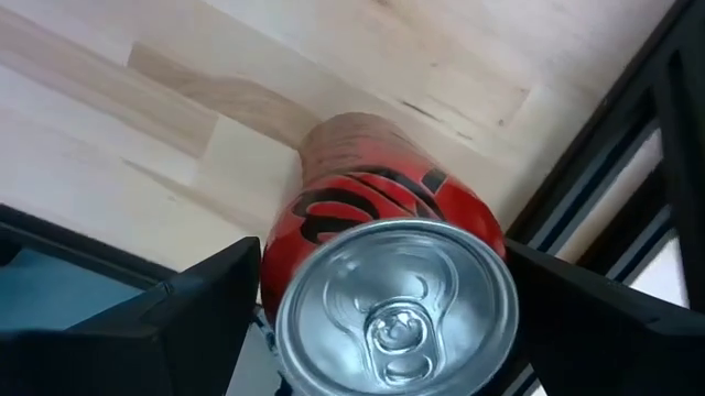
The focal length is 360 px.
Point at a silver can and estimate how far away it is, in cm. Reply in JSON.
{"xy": [398, 317], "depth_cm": 7.7}
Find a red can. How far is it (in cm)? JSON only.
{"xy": [372, 180], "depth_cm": 8.5}
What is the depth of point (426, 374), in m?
0.081
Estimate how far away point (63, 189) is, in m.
0.188
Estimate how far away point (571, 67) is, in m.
0.183
